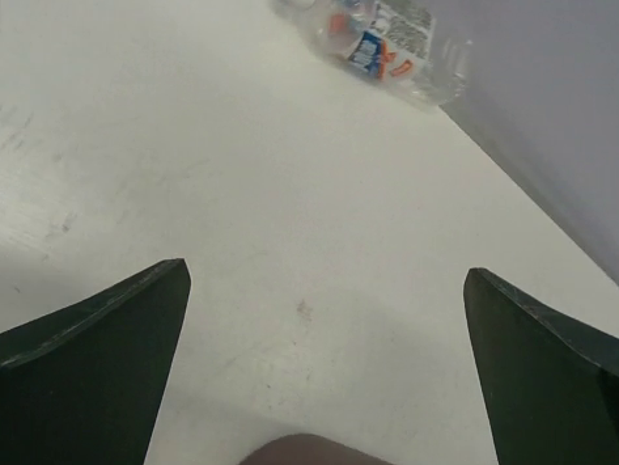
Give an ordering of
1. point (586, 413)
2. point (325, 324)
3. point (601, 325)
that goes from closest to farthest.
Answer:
point (586, 413)
point (325, 324)
point (601, 325)

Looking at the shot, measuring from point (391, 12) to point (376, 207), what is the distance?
6.80 inches

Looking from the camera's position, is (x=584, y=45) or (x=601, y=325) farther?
(x=601, y=325)

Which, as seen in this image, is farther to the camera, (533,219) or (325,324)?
(533,219)

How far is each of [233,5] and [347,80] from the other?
0.396ft

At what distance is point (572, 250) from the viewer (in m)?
0.69

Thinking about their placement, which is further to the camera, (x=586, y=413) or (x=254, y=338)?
(x=254, y=338)

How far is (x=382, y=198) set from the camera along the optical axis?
49.1cm

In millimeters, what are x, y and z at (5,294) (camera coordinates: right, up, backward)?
(-181, -37, -317)

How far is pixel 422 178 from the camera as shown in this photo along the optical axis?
52.1 centimetres

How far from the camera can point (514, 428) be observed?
0.346 feet

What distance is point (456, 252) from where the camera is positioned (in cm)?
55.0

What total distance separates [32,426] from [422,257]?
464mm

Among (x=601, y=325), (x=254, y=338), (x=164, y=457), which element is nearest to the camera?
(x=164, y=457)

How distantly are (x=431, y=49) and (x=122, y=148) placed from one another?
0.897 ft

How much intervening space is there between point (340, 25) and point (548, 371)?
0.38 meters

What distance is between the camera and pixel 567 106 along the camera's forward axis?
0.50m

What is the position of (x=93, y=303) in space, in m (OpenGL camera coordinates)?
(-0.046, -0.015, -0.113)

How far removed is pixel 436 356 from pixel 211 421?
24.7 centimetres

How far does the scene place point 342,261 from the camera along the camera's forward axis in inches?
18.15

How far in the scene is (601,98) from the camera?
47.1 centimetres

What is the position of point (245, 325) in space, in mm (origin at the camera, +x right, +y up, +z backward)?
(-49, -72, -406)

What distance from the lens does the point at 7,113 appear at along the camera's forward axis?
12.49 inches
